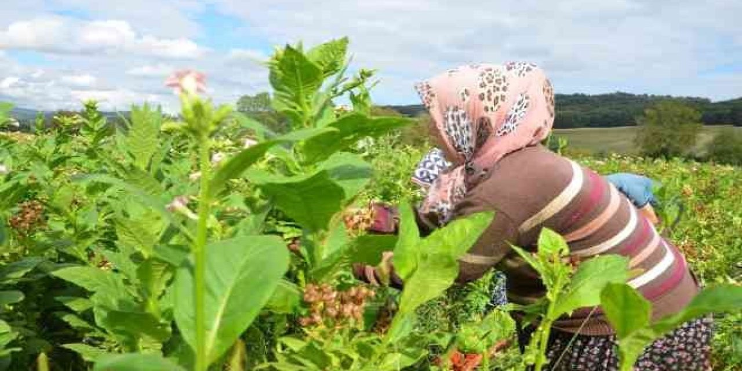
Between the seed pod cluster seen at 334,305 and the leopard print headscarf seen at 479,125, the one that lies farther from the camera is the leopard print headscarf.
